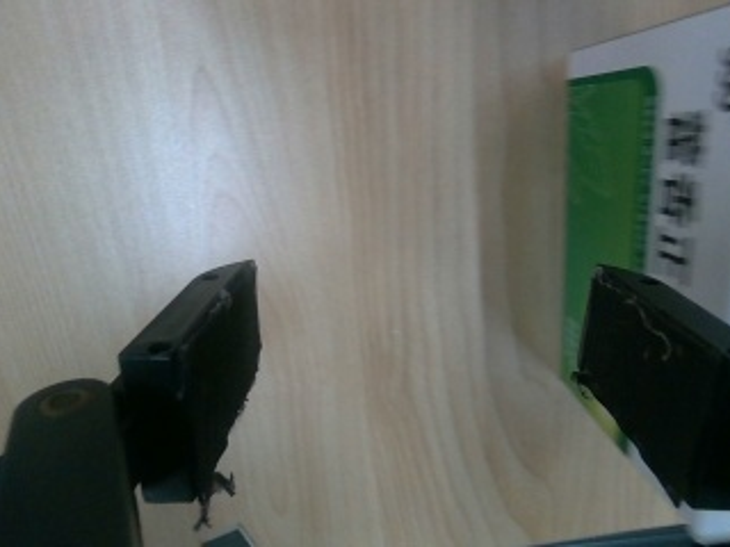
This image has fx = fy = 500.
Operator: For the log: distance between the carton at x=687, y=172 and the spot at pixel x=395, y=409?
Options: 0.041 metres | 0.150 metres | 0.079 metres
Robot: 0.150 metres
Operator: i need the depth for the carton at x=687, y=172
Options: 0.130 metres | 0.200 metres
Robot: 0.130 metres
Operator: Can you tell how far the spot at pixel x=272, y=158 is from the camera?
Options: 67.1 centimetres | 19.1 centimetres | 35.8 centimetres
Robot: 19.1 centimetres
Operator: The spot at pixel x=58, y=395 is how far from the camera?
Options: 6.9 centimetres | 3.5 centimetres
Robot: 6.9 centimetres
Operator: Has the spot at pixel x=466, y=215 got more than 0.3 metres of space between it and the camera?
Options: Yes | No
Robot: No
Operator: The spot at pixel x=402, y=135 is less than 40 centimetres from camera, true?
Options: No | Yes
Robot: Yes
